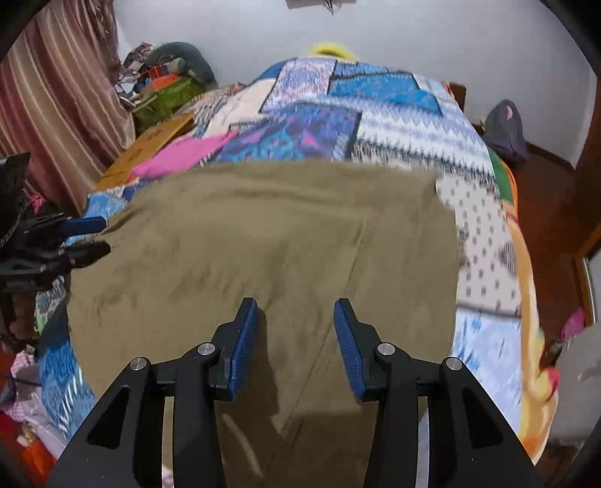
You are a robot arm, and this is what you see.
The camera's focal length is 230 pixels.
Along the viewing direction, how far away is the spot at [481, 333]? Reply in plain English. Maybe 0.144 metres.
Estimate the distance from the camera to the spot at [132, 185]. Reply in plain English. Around 0.349 metres.
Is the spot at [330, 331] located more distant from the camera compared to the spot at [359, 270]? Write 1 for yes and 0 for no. 0
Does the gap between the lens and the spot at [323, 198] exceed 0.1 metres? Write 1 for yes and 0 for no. 1
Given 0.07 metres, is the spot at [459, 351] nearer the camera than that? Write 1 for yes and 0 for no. 0
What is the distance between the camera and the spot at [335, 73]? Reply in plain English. The depth is 0.535 metres.
